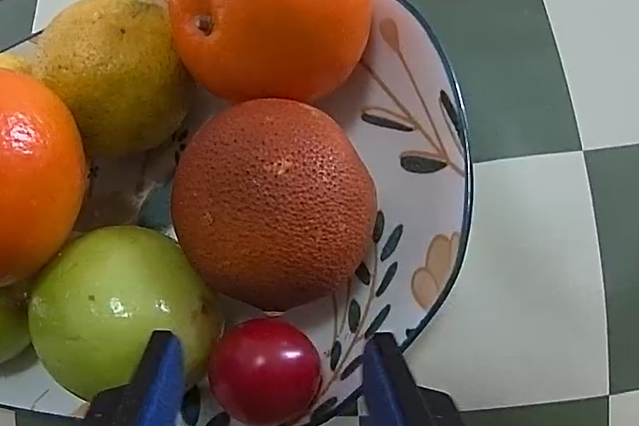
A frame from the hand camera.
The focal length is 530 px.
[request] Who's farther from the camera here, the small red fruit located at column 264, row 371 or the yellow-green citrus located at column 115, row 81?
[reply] the yellow-green citrus
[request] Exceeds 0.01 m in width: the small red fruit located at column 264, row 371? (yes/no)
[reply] yes
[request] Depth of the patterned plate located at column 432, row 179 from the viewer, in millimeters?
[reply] 137 mm
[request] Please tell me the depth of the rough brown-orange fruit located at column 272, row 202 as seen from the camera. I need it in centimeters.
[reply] 11.9 cm
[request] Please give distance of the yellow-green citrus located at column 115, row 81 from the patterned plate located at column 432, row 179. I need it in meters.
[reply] 0.095 m
